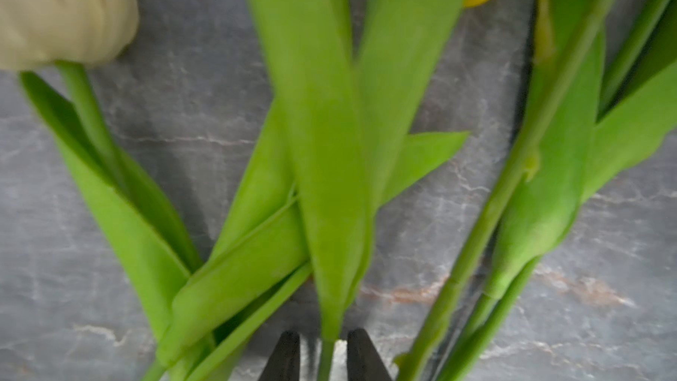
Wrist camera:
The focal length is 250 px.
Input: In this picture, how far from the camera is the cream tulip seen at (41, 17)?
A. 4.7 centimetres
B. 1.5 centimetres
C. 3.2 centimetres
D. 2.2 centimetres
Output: A. 4.7 centimetres
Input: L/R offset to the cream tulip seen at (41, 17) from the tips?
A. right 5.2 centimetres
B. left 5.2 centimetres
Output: B. left 5.2 centimetres
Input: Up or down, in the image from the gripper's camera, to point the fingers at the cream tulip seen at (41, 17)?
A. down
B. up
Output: B. up
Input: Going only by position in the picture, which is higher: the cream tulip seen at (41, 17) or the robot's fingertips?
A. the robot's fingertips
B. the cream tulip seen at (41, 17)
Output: B. the cream tulip seen at (41, 17)
